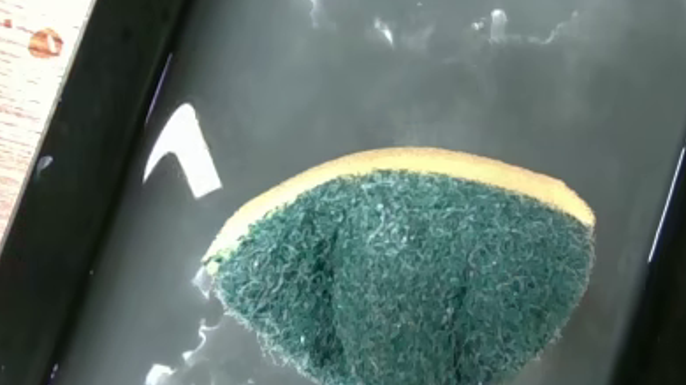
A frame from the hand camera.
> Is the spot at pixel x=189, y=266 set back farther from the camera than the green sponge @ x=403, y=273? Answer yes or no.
Yes
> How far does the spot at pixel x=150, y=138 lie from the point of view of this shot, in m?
Around 0.189 metres
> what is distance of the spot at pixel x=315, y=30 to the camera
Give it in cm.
Around 18.9 centimetres
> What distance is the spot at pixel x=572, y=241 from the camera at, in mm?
Around 77 millimetres
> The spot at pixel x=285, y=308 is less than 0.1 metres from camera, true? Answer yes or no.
Yes
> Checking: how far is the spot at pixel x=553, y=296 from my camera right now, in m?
Around 0.079 metres
